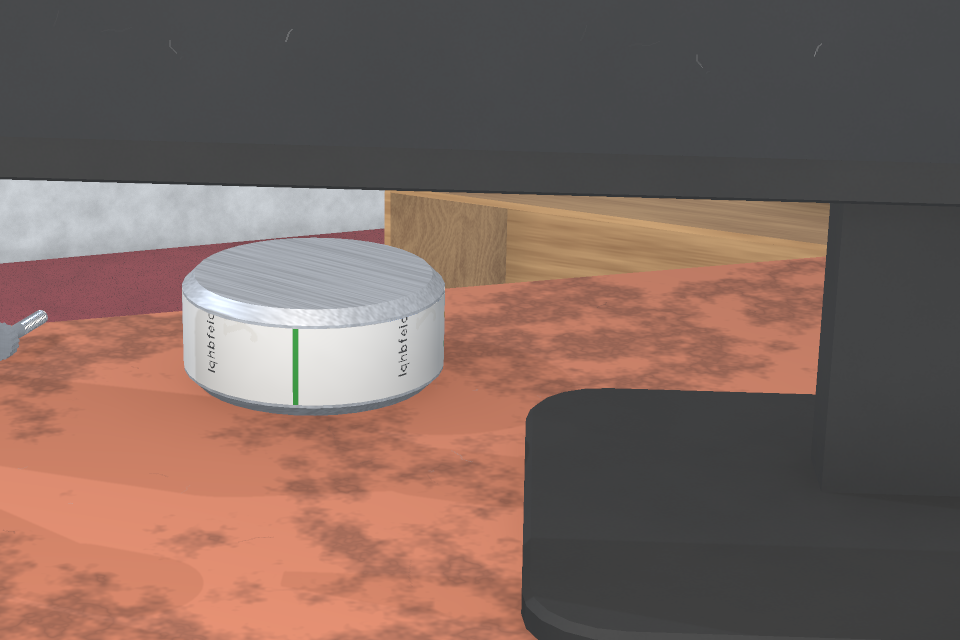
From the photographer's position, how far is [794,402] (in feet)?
2.178

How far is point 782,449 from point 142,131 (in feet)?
0.681

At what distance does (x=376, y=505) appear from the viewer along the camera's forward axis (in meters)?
0.607

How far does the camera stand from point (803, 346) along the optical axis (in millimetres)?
744

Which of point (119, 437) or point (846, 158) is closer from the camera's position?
point (846, 158)

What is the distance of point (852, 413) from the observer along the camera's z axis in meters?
0.590

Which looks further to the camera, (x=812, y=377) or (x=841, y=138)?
(x=812, y=377)

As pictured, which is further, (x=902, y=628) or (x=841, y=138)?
(x=841, y=138)

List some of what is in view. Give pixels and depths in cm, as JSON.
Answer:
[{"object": "can", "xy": [313, 325], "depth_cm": 65.8}]

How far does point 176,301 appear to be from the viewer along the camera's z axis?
12.079ft

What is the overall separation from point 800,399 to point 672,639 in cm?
16.9

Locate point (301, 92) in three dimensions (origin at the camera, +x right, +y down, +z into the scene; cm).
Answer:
(-4.6, -5.9, 55.5)

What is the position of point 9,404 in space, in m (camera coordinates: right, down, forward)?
(-0.148, 0.027, 0.675)

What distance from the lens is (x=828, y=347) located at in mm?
592

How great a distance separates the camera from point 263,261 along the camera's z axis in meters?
0.706

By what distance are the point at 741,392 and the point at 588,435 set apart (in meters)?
0.063

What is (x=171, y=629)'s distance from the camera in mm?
533

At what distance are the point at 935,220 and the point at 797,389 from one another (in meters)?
0.142
